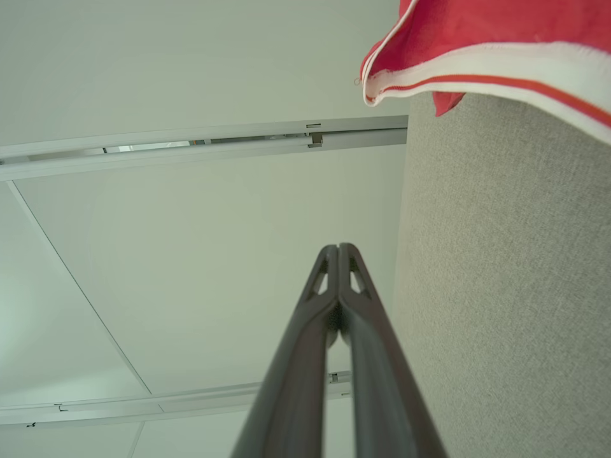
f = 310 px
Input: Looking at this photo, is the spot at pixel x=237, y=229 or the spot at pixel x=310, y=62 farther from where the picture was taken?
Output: The spot at pixel x=237, y=229 is deeper.
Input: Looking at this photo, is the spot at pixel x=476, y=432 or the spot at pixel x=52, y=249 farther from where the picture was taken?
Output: The spot at pixel x=52, y=249 is deeper.
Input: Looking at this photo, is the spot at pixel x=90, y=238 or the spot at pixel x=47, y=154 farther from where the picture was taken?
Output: The spot at pixel x=90, y=238 is deeper.
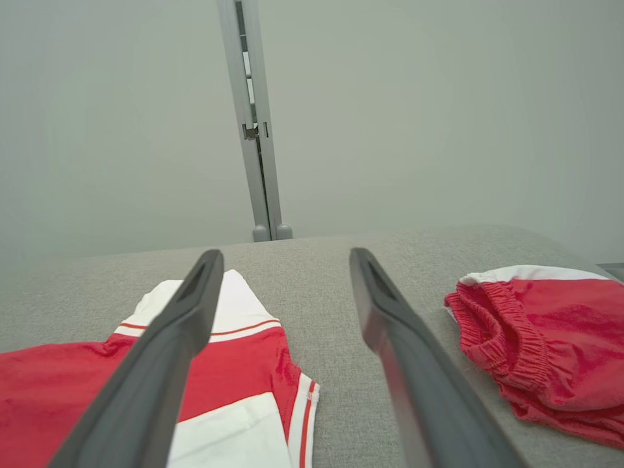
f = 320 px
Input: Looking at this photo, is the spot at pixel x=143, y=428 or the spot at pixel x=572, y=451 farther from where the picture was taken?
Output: The spot at pixel x=572, y=451 is deeper.
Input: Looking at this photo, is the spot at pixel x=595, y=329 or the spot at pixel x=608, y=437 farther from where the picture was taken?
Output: The spot at pixel x=595, y=329 is deeper.
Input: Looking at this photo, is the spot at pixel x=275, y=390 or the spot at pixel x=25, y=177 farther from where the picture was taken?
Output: The spot at pixel x=25, y=177 is deeper.
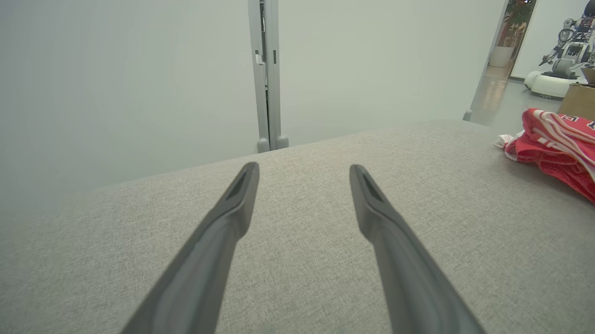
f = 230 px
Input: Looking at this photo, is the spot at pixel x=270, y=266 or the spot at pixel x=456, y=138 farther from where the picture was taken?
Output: The spot at pixel x=456, y=138 is deeper.
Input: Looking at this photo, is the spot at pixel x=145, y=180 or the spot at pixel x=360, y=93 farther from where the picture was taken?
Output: The spot at pixel x=360, y=93 is deeper.
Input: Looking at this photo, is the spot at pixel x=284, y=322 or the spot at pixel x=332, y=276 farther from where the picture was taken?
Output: The spot at pixel x=332, y=276 is deeper.
